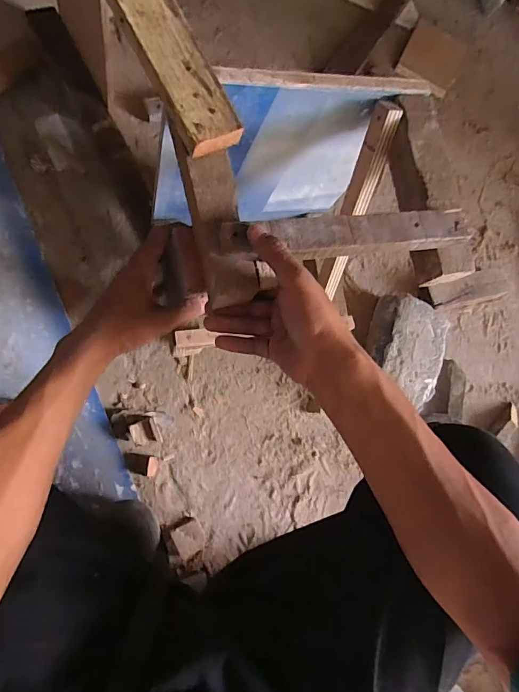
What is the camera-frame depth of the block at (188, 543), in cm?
65.3
